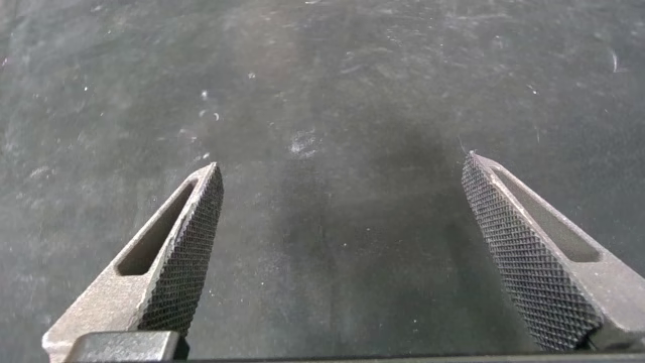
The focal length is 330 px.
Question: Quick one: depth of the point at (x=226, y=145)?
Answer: 242 millimeters

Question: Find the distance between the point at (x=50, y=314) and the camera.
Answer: 205 millimeters

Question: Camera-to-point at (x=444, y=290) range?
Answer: 191 millimeters

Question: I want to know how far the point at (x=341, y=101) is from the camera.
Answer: 250 millimeters

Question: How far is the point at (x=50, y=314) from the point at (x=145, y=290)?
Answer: 197 millimeters

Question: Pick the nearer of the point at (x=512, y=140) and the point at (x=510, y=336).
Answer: The point at (x=510, y=336)

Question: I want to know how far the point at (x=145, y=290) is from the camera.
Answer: 71 millimeters

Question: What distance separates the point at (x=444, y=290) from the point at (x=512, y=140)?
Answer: 116 millimeters

